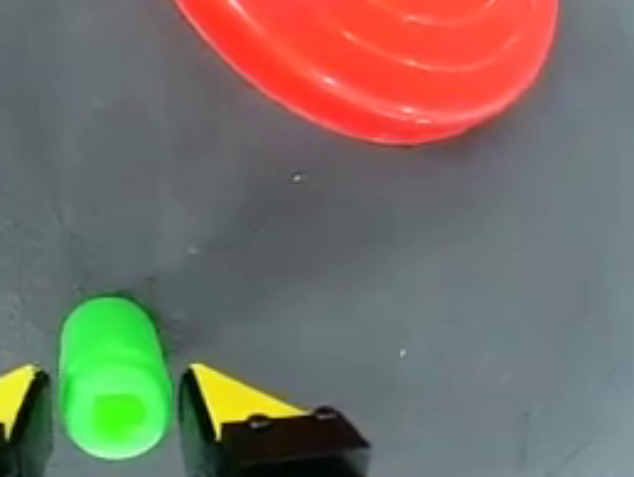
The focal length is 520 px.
What's the distance to the green cylinder at (109, 379) from the camera position?
[A] 9 cm
[B] 38 cm
[C] 19 cm
Answer: [A] 9 cm
Please report the distance between the lens and pixel (175, 296).
[A] 15 cm
[B] 8 cm
Answer: [A] 15 cm
So how far away from us is pixel (411, 429) in this picture?
[A] 19 cm
[B] 10 cm
Answer: [A] 19 cm
what is distance of pixel (65, 193) to the camera
[A] 22 cm
[B] 13 cm
Answer: [B] 13 cm
Is the camera closer to pixel (414, 335) than to pixel (212, 168)?
[A] No
[B] Yes
Answer: [A] No
How far do you reckon the green cylinder at (109, 379) is from pixel (197, 330)?
[A] 1 cm
[B] 6 cm
[C] 3 cm
Answer: [B] 6 cm
I want to know how far pixel (237, 345) is from the camera.
[A] 8 cm
[B] 16 cm
Answer: [B] 16 cm
